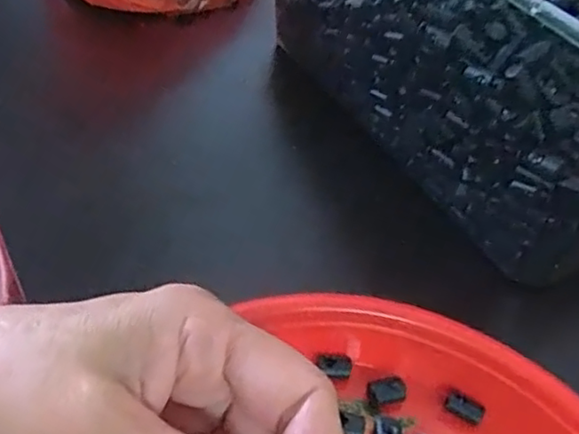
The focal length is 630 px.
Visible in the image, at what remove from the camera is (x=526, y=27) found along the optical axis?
283 millimetres

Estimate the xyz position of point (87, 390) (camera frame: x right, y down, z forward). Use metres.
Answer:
(-0.053, 0.045, 0.165)

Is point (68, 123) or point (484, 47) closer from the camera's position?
point (484, 47)

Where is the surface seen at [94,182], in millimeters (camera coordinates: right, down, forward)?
(-186, -33, 582)

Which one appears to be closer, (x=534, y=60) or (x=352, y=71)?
(x=534, y=60)

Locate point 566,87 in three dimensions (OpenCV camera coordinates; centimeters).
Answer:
(12.4, -5.9, 28.9)

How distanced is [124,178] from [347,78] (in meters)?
0.275

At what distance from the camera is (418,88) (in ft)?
1.082

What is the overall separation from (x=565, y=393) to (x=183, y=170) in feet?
1.204

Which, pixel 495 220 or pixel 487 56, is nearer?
pixel 487 56

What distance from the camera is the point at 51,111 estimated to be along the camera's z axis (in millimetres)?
571

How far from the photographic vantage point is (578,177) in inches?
10.93

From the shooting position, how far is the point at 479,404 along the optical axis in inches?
11.04

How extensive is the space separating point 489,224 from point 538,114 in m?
0.066

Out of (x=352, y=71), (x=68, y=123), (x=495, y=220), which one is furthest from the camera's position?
(x=68, y=123)

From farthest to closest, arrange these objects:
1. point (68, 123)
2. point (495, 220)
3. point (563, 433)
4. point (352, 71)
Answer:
1. point (68, 123)
2. point (352, 71)
3. point (495, 220)
4. point (563, 433)

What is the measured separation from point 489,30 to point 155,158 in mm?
347

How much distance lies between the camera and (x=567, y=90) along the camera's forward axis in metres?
0.289

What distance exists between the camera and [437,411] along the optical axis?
28.3cm

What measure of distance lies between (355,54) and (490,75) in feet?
0.326

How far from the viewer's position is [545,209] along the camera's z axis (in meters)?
0.295

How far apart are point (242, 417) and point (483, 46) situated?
0.196 metres

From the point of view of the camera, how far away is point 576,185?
0.277 metres
